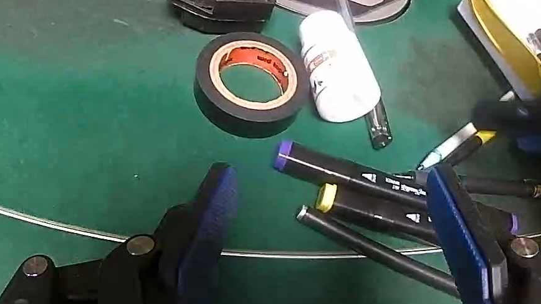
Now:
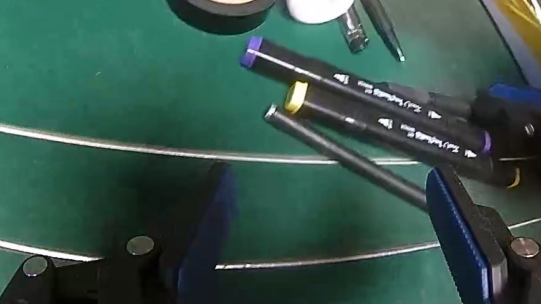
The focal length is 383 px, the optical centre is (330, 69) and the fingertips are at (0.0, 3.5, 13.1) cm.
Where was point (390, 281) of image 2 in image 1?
out of view
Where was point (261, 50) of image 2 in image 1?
[291, 154]
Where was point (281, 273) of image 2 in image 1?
out of view
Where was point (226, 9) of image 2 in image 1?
[256, 115]
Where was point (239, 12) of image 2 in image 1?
[268, 117]
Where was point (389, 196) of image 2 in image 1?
[416, 284]
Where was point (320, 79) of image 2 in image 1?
[348, 179]
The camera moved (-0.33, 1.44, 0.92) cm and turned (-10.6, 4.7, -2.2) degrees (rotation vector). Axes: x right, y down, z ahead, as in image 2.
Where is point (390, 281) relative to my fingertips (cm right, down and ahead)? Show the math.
In image 1: out of view, so can't triangulate
Estimated depth ≈ 14.9 cm
Right of the camera ≈ 2.6 cm
Down from the camera ≈ 9.3 cm
Offset = (right, down, depth) - fingertips = (2.6, 9.3, 14.9) - (0.0, 3.5, 13.1) = (2.6, 5.8, 1.8) cm
Between the fingers? no
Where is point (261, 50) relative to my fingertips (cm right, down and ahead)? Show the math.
In image 1: (291, 154)
Lens distortion: too large to triangulate
Estimated depth ≈ 17.0 cm
Right of the camera = (x - centre x) × depth / focal length = (261 - 330) × 17.0 / 383 = -3.1 cm
Down from the camera = (y - centre y) × depth / focal length = (50 - 69) × 17.0 / 383 = -0.8 cm
Offset = (right, down, depth) - fingertips = (-3.1, -0.8, 17.0) - (0.0, 3.5, 13.1) = (-3.1, -4.3, 3.9) cm
Between the fingers? no
